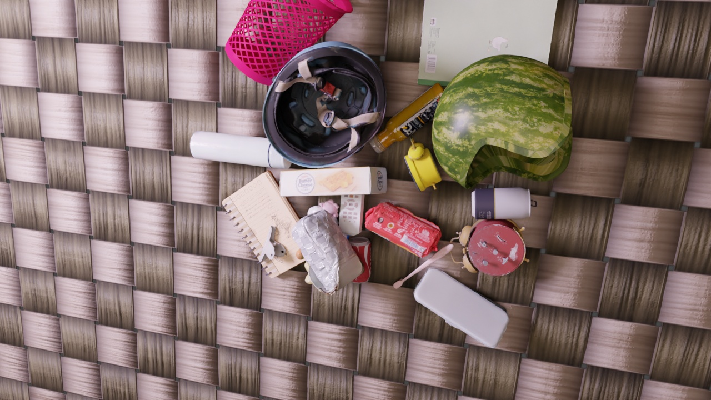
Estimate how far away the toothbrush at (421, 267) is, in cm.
112.5
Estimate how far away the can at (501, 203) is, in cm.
104.8
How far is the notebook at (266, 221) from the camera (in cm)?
119.5
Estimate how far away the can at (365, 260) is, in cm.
115.8
